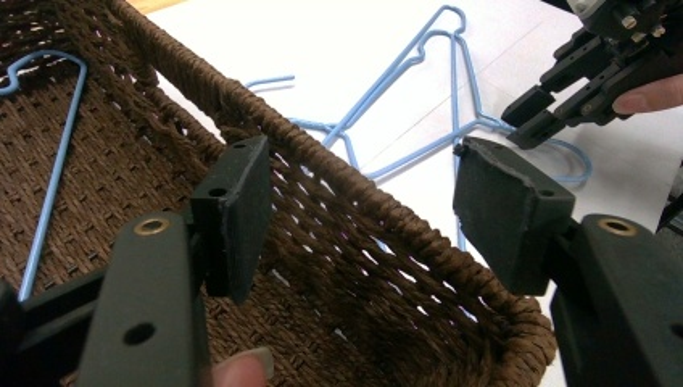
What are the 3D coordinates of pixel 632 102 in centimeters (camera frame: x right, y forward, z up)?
(20.1, 24.0, 6.3)

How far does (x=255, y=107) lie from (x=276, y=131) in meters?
0.016

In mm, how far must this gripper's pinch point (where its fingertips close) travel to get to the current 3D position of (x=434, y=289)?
46

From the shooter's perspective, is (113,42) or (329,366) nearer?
(329,366)

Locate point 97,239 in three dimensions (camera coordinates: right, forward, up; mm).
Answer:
(-151, 215, -28)

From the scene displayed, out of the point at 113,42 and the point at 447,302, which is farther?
the point at 113,42

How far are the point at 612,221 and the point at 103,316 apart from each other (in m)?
0.096

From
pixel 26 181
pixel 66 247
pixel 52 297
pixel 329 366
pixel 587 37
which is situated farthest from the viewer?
pixel 587 37

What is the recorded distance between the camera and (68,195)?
0.230 m

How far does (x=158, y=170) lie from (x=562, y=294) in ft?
0.835

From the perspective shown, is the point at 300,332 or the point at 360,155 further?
the point at 360,155

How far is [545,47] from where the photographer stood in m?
0.422

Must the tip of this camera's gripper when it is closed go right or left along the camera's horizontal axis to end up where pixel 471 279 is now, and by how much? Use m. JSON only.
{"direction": "right", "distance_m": 0.033}

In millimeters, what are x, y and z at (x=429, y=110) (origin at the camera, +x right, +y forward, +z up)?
(83, 329, 78)

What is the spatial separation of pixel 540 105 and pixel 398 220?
26.2 centimetres

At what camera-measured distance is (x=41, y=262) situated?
20.3 cm

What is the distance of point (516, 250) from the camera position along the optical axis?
3.21 inches

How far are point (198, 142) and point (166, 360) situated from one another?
0.567ft

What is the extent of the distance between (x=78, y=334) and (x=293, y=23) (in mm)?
392

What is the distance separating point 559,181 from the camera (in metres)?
0.292

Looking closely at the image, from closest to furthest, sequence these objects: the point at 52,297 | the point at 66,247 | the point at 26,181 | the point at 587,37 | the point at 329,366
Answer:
the point at 52,297, the point at 329,366, the point at 66,247, the point at 26,181, the point at 587,37

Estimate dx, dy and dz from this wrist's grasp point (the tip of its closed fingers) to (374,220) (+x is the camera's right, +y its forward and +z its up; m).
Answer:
(0.007, 0.014, -0.014)

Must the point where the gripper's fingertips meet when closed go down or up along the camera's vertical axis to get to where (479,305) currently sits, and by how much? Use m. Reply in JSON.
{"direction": "down", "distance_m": 0.038}

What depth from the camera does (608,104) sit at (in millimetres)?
248

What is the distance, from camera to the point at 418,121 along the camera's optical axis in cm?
31.7

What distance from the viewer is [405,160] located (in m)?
0.288

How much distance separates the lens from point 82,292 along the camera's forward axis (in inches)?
2.68
